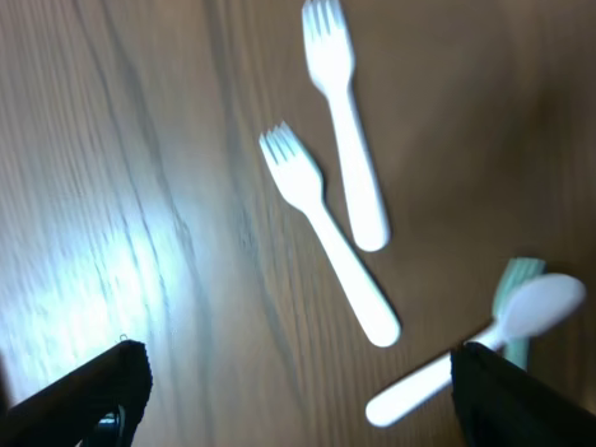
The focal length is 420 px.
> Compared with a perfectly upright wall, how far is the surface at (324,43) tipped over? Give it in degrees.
89
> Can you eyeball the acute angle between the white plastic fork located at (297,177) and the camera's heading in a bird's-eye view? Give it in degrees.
23
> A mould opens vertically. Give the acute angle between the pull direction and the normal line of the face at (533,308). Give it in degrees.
9
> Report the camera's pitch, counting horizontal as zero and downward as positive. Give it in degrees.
85
